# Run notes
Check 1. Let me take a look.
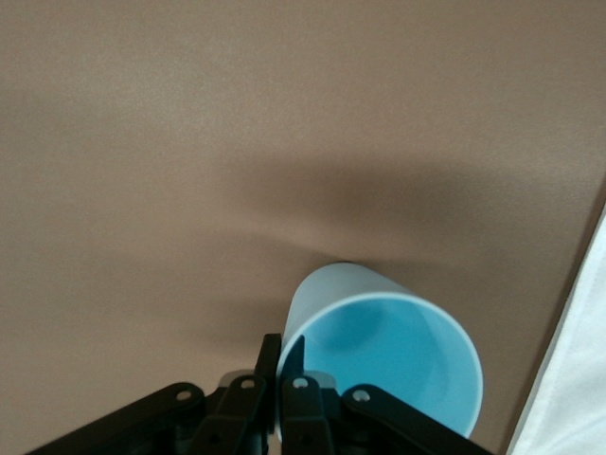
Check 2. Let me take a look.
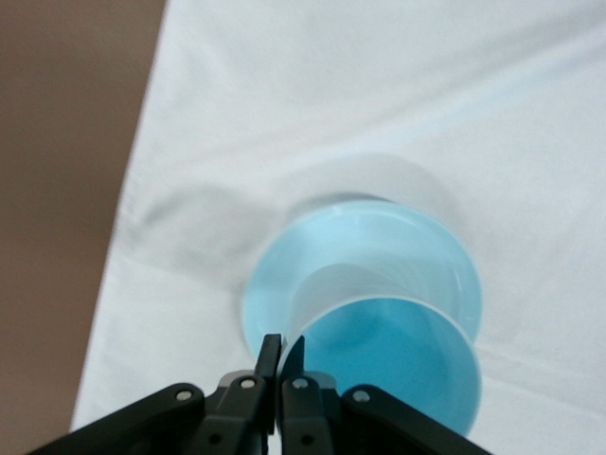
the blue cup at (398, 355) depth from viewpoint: 232 mm.
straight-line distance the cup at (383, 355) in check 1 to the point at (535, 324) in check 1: 91 mm.
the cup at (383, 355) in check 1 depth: 200 mm.
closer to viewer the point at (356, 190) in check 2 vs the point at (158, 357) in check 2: The point at (356, 190) in check 2.
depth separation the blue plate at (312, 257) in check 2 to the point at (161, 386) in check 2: 43 mm.
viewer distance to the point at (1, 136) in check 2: 263 mm.
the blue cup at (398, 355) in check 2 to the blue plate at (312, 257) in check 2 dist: 93 mm.
